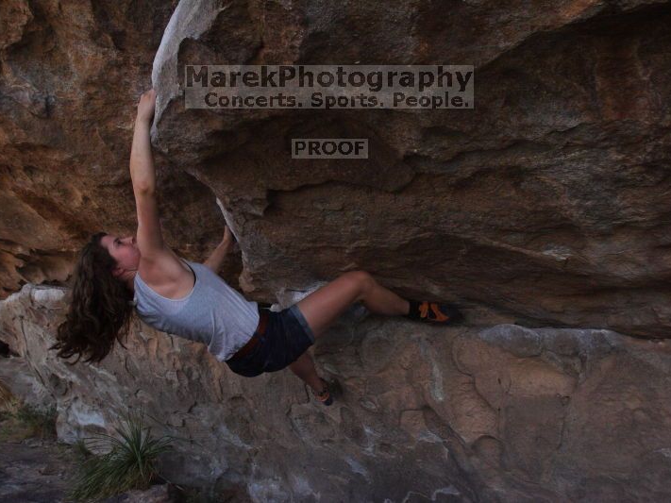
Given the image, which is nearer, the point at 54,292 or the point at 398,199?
the point at 398,199

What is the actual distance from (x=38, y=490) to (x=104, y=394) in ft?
2.58

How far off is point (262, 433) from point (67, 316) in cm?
147

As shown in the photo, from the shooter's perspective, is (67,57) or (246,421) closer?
(67,57)

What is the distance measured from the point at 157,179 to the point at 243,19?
1.21 m

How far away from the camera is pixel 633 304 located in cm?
236

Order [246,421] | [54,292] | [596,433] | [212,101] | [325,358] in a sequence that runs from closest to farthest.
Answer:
1. [212,101]
2. [596,433]
3. [325,358]
4. [246,421]
5. [54,292]

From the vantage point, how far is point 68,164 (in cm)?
310

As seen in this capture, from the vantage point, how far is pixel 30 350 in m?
5.40

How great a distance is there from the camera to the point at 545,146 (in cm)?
194

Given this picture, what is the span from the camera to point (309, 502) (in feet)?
11.8

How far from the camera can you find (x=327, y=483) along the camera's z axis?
3.51 metres

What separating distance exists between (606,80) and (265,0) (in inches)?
38.1

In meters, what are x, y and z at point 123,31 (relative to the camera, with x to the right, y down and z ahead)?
(-0.86, -0.89, 2.55)

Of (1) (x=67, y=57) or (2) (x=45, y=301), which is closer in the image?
(1) (x=67, y=57)

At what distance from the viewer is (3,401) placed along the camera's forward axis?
19.7 feet

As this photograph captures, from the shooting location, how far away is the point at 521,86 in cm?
183

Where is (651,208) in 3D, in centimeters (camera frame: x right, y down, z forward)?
(98, -13, 197)

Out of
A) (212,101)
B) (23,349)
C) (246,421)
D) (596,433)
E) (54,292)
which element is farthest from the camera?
(23,349)

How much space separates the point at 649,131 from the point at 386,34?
0.78 m

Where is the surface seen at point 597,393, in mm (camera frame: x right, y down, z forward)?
(1026, 554, 2483)

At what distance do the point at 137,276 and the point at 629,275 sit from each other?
196cm

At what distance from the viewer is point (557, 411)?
259cm
